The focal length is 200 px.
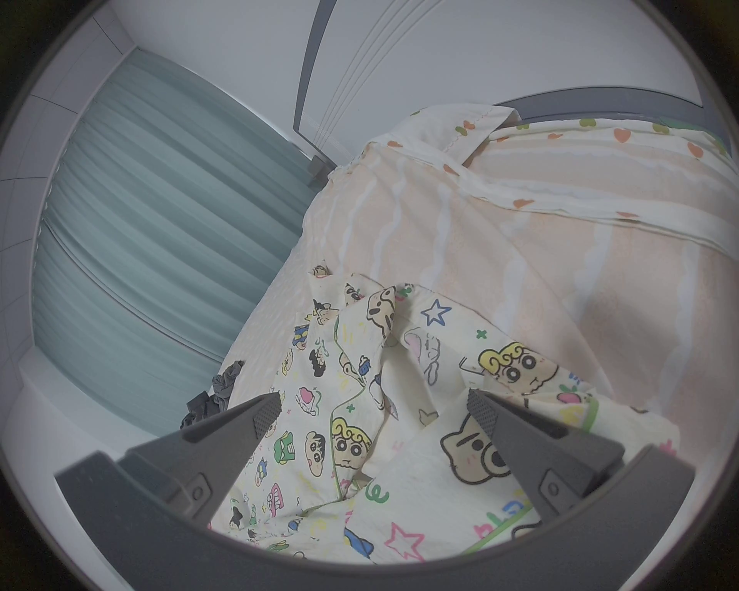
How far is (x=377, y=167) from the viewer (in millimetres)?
264

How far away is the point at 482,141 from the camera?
0.856 ft

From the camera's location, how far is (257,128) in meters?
1.047

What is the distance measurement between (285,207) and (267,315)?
0.973 metres

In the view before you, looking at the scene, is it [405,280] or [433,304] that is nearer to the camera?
[433,304]

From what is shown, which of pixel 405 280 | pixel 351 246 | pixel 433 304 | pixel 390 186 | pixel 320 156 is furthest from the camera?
pixel 320 156

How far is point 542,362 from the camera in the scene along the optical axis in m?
0.091

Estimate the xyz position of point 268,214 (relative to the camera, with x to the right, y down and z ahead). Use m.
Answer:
(-0.739, -0.598, 1.301)

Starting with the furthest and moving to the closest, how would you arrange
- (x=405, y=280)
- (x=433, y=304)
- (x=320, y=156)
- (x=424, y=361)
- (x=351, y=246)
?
(x=320, y=156) → (x=351, y=246) → (x=405, y=280) → (x=433, y=304) → (x=424, y=361)

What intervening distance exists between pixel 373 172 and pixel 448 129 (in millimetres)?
161

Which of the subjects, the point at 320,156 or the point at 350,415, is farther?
the point at 320,156

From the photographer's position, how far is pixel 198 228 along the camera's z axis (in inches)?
42.57

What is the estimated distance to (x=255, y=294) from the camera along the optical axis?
55.89 inches

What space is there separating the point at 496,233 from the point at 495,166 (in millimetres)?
197

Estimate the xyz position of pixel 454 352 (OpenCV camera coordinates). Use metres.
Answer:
(0.060, 0.040, 0.130)

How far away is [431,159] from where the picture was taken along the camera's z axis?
0.727 ft

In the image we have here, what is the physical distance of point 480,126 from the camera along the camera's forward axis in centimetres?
25.6

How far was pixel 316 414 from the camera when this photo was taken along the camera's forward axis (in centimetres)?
21.4

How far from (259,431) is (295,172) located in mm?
1648

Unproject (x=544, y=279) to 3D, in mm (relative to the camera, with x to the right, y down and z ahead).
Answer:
(125, -12, 113)

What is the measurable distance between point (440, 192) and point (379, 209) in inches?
3.80

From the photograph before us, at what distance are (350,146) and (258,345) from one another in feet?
2.934

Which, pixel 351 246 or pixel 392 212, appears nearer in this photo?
pixel 392 212
